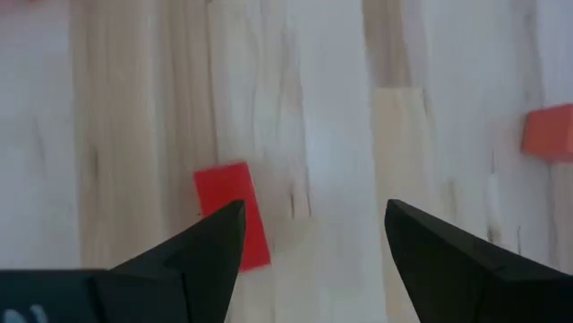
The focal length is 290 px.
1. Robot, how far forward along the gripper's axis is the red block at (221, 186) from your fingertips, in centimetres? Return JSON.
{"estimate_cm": 4.8}
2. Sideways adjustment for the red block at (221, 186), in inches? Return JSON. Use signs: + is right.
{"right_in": -1.9}
